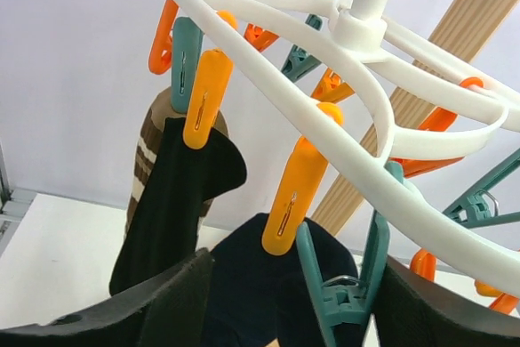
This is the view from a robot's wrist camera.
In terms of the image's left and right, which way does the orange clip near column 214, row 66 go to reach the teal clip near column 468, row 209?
right
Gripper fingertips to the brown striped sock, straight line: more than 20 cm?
nope
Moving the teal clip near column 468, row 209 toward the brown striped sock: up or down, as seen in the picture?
up
